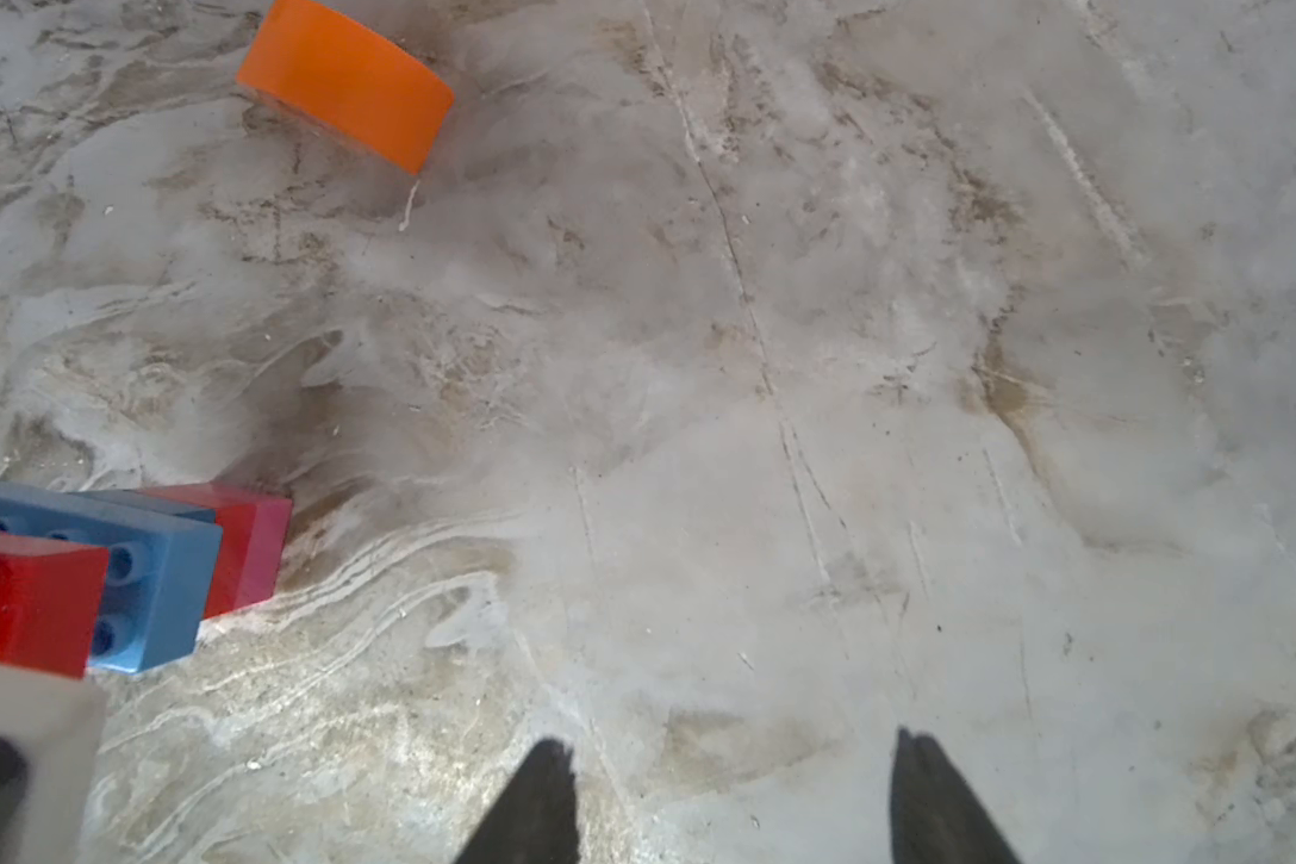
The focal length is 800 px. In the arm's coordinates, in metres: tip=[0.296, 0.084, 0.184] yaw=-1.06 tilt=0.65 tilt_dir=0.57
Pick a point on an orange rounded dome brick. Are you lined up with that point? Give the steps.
Orange rounded dome brick: at (323, 62)
Spot straight below the gripper: (769, 587)
Offset right in the picture ≈ -0.140 m
Offset up in the picture ≈ 0.154 m
Picture right, in the arm's axes = (cos(yaw), sin(yaw)) = (cos(-1.06), sin(-1.06)) = (0.489, -0.872)
Picture up, in the arm's axes = (-sin(yaw), cos(yaw)) = (0.872, 0.489)
Move = offset right * picture right + offset up * picture up = -0.140 * (0.489, -0.872) + 0.154 * (0.872, 0.489) = (0.066, 0.197) m
New position = tip + move = (0.296, 0.084) + (0.066, 0.197) = (0.362, 0.281) m
Length of the move = sqrt(0.066^2 + 0.197^2) = 0.208 m
Lined up (within 0.02 m)? 0.208 >= 0.02, so no
